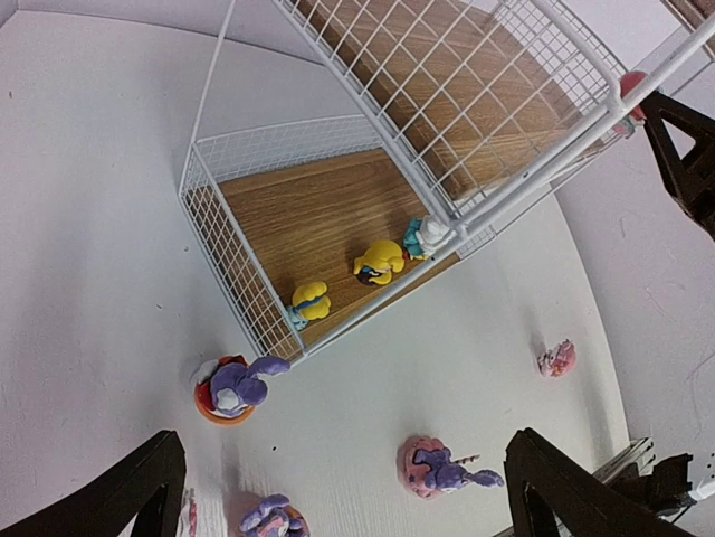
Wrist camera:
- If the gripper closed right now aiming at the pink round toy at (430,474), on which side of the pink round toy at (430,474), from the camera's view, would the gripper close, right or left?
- left
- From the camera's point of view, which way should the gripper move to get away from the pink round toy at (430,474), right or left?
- left
